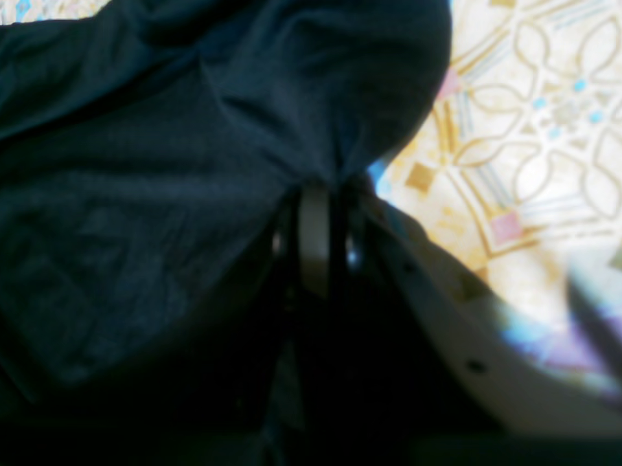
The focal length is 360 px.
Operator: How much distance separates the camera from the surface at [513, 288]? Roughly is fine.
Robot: ~0.09 metres
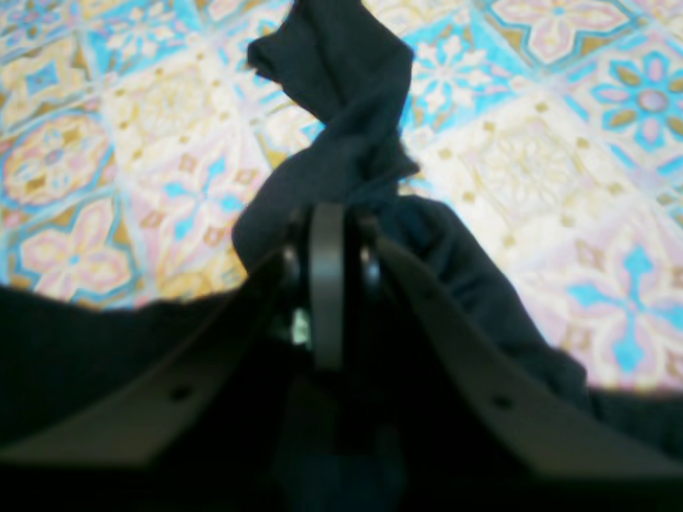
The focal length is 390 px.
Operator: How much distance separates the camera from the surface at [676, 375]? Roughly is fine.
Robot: ~0.18 metres
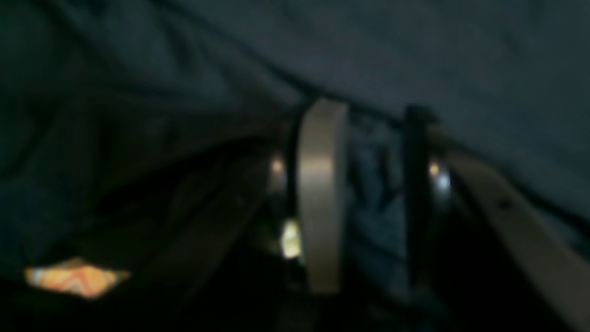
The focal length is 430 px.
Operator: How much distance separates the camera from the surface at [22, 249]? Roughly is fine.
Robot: ~0.16 metres
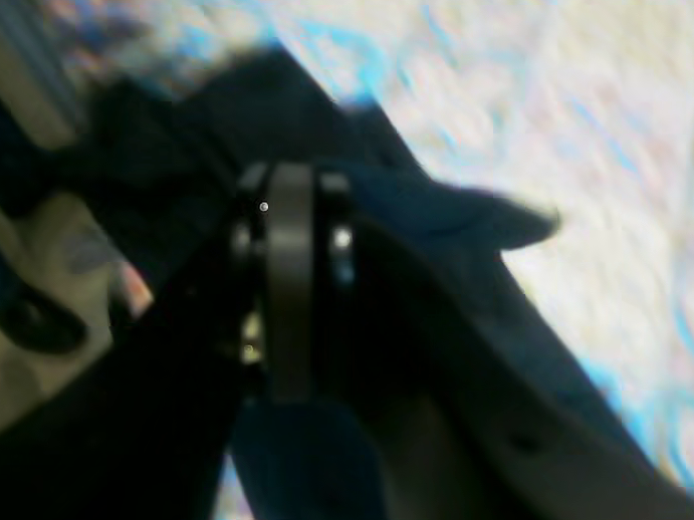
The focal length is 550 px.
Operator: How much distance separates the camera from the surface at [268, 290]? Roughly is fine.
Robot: ~0.09 metres
